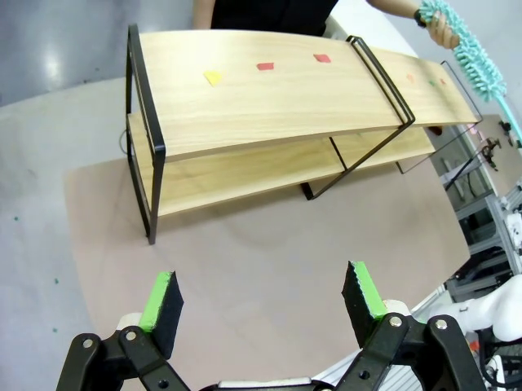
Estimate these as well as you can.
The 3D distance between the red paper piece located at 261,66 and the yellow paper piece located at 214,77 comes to 7.7 centimetres.
